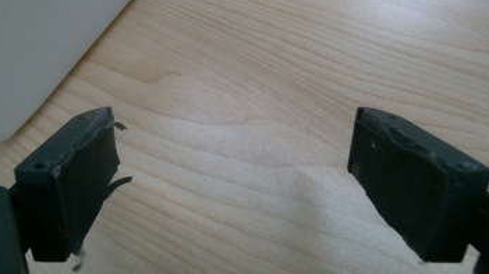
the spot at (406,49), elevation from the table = 0.0 centimeters
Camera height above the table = 14.6 centimeters
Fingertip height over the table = 4.0 centimeters
